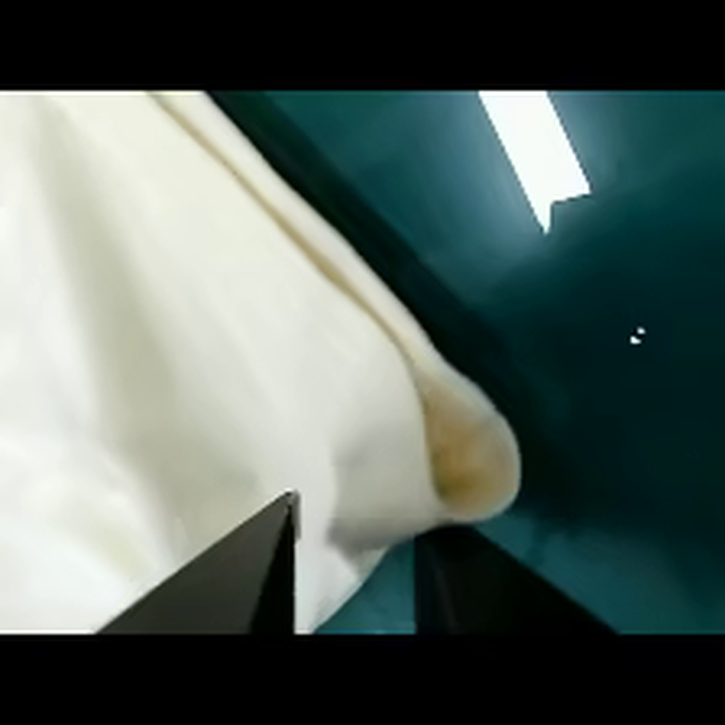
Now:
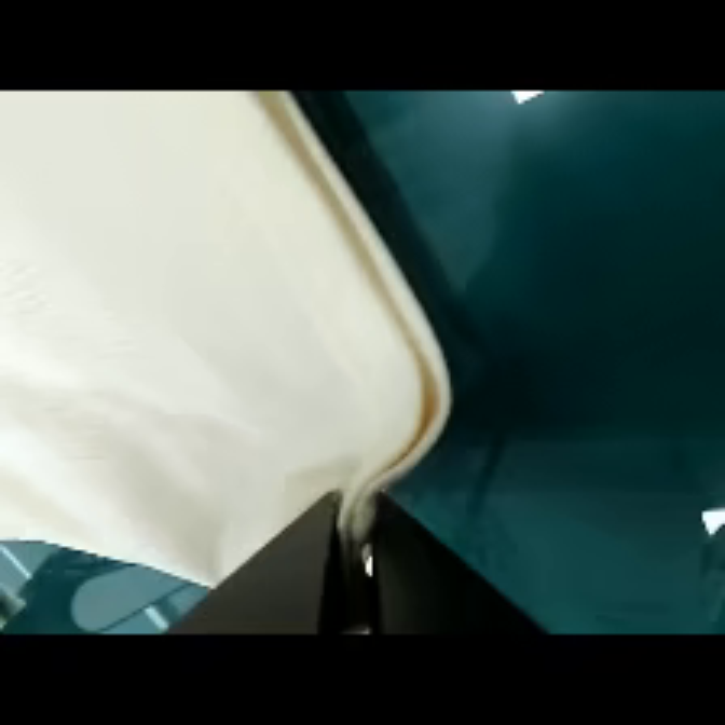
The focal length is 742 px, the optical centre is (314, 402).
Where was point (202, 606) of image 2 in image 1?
on the gripper
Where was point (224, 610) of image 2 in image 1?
on the gripper
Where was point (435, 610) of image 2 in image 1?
on the gripper
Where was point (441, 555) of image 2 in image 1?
on the gripper
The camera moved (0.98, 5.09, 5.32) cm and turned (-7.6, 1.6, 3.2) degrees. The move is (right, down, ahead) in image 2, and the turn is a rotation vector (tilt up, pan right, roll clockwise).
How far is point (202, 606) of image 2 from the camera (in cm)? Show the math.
Same point in image 1: it moves with the camera, so can't triangulate
Depth ≈ 10.9 cm
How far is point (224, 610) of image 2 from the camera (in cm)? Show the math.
Same point in image 1: it moves with the camera, so can't triangulate
Depth ≈ 11.0 cm
